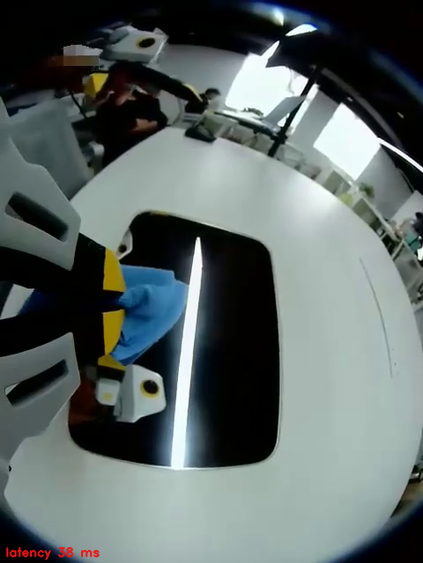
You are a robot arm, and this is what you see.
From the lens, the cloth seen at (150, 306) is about 12cm away.
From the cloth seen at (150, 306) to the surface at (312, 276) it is 22cm.
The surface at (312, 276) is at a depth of 23cm.
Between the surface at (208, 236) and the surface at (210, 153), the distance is 32cm.
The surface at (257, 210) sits 27cm from the camera.
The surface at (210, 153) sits 36cm from the camera.
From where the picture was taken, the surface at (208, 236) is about 20cm away.
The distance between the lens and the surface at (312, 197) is 44cm.
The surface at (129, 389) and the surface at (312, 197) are 60cm apart.
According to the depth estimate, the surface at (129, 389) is 10cm from the camera.
